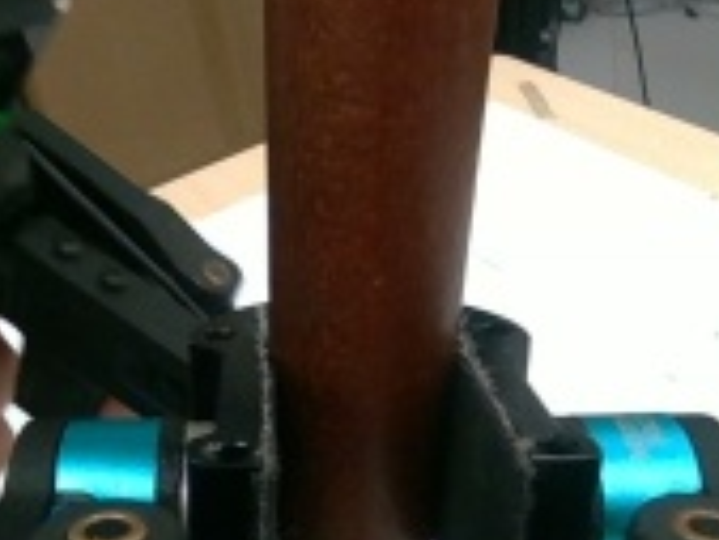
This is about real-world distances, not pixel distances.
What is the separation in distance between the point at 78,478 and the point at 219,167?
61.6 cm

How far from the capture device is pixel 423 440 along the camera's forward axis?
9.3 cm

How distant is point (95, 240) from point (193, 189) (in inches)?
19.03

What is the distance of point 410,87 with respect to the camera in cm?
7.6

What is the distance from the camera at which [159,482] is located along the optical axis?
0.076 m

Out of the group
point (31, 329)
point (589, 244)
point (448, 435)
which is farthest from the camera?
point (589, 244)

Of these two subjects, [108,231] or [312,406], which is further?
[108,231]

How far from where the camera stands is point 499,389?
0.277 feet

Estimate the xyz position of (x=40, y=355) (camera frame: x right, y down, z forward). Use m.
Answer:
(-0.062, 0.016, 0.172)

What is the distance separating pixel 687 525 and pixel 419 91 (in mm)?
39

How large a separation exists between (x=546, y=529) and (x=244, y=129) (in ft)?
6.823

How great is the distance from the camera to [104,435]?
80 millimetres

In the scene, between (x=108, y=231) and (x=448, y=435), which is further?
(x=108, y=231)

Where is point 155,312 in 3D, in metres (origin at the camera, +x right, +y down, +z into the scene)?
(-0.037, 0.008, 0.162)

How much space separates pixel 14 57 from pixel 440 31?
107 millimetres

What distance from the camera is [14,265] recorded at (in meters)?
0.164

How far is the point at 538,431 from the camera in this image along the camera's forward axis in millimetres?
77

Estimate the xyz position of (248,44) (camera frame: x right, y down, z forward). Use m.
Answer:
(-0.246, -0.485, 2.031)

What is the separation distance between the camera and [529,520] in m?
0.075

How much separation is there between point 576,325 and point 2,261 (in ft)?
1.134

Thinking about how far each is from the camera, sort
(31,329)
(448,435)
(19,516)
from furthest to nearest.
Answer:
(31,329) → (448,435) → (19,516)

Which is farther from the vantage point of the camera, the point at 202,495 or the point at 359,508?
the point at 359,508

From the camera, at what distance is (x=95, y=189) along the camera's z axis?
7.01 inches
